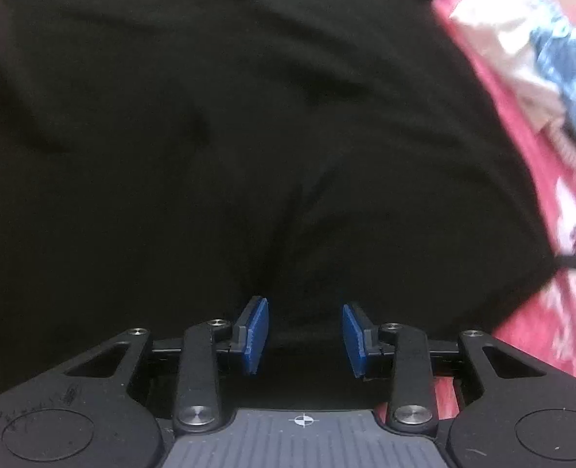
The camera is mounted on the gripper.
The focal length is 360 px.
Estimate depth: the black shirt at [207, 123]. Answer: 0.165 m
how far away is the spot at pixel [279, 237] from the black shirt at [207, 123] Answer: 0.064 m
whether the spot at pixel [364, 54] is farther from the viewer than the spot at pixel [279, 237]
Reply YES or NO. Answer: YES
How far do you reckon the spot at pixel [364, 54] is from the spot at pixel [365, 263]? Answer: 0.152 m
